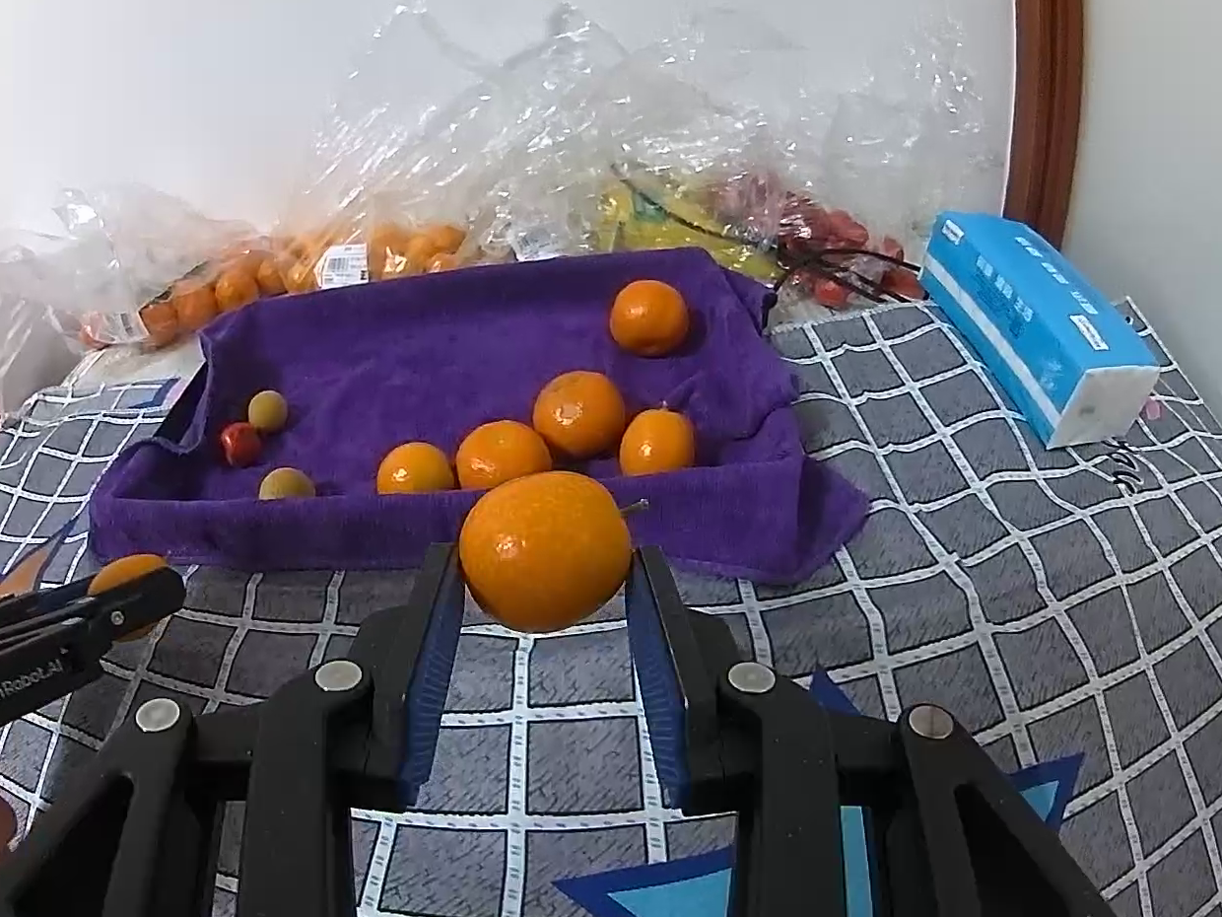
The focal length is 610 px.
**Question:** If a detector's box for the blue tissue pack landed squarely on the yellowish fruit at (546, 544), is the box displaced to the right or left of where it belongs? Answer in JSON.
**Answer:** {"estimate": "left"}

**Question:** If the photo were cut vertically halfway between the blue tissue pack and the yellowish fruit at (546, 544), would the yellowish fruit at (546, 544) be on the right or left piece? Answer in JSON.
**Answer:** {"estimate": "left"}

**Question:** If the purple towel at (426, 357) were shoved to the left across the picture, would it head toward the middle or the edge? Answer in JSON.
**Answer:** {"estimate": "the edge"}

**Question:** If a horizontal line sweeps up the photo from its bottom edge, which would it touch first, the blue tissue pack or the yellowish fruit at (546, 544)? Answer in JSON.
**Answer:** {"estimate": "the yellowish fruit"}

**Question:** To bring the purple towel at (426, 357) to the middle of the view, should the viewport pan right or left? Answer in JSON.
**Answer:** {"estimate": "left"}

